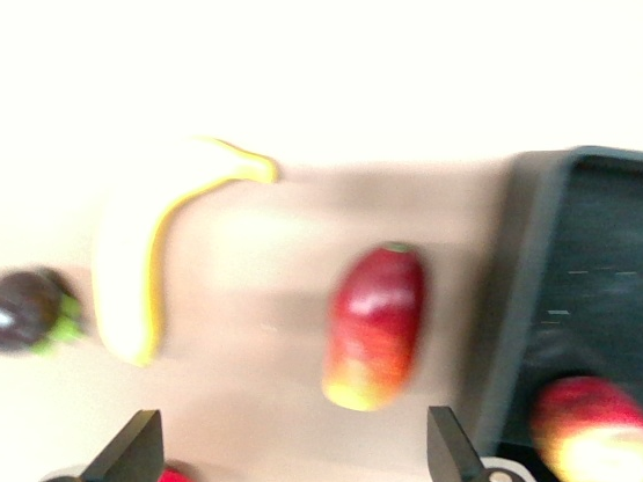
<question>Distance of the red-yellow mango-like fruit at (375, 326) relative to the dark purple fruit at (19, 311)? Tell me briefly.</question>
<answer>approx 24.7 cm</answer>
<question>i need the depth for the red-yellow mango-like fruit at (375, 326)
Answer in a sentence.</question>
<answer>The camera is 27.3 cm from the red-yellow mango-like fruit at (375, 326).</answer>
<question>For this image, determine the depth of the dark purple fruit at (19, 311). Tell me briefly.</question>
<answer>Around 31.1 cm.</answer>
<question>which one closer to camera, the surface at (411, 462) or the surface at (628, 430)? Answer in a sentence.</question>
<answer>It's the surface at (628, 430).</answer>
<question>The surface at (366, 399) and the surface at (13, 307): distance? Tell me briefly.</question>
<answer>Looks like 25.1 cm.</answer>
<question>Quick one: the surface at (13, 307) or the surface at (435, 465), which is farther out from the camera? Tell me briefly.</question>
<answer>The surface at (13, 307), by depth.</answer>
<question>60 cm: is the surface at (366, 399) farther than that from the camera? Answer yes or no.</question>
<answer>No.</answer>
